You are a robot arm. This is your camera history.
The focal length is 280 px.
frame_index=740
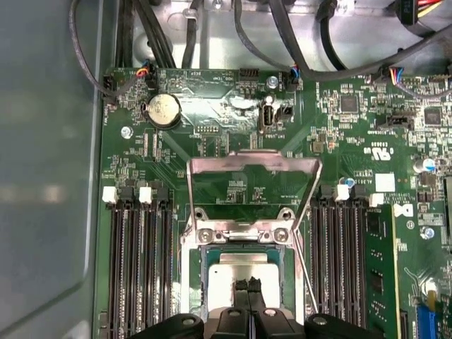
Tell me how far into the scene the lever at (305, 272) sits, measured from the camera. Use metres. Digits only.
0.173

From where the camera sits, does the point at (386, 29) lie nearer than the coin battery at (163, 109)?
Nope.

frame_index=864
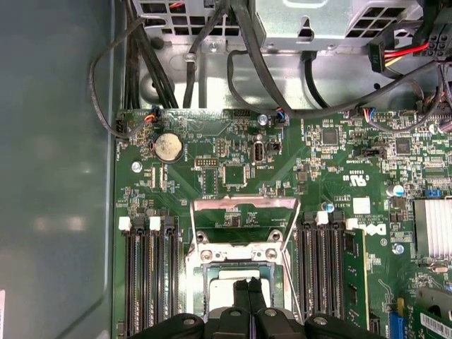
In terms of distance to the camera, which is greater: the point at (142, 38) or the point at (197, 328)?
point at (142, 38)

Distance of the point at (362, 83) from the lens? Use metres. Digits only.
0.235

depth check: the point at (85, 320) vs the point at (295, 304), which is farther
point at (295, 304)

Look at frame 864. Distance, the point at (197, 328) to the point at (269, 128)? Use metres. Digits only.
0.156

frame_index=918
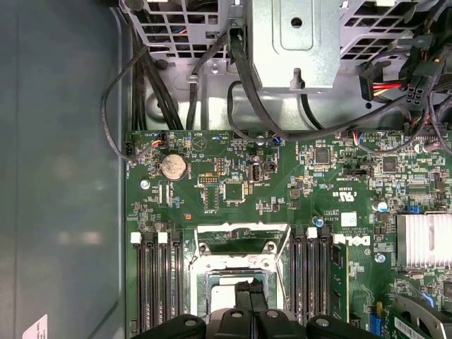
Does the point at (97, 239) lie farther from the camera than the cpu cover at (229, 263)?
Nope.

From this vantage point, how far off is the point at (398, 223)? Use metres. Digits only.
0.231

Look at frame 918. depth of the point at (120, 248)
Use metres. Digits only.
0.220

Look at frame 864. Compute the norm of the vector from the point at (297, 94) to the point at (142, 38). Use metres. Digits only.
0.131

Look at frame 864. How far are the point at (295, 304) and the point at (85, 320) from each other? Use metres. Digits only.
0.138

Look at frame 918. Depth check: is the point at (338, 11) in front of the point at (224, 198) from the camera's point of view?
Yep.

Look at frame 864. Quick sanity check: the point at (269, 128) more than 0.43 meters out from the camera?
Nope.

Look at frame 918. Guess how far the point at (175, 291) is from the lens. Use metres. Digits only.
0.226

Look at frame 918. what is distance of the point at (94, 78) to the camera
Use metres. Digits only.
0.181

